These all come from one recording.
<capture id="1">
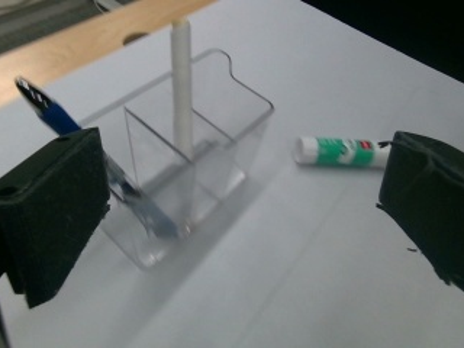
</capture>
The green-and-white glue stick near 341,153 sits 294mm from the camera.
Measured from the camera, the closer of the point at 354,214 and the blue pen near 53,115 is the blue pen near 53,115.
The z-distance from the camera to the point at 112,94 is 320mm.
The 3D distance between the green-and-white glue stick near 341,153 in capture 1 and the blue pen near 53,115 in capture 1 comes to 239mm.
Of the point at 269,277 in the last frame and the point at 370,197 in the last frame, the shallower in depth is the point at 269,277 in the last frame.
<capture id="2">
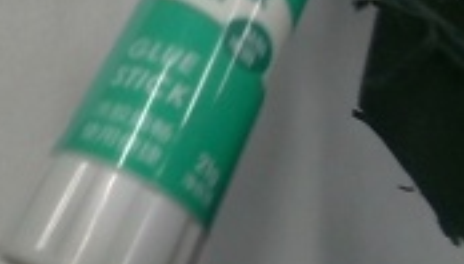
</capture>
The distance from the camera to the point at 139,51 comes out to 79mm.
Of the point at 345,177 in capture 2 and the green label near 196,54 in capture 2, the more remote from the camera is the point at 345,177 in capture 2.
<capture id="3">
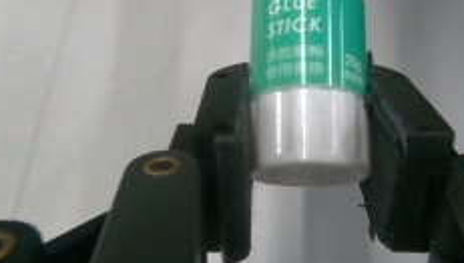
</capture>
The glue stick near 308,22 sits 102mm from the camera.
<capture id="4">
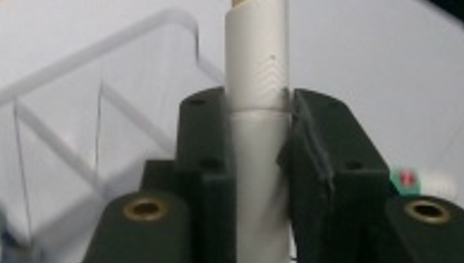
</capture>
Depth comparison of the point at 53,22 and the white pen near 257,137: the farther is the point at 53,22.
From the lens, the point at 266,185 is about 96mm away.
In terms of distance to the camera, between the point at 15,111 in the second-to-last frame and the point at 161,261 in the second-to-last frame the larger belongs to the point at 15,111 in the second-to-last frame.
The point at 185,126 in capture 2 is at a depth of 77mm.
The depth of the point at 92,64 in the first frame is 342mm.
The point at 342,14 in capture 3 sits 104mm from the camera.
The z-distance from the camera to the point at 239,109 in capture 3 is 94mm.
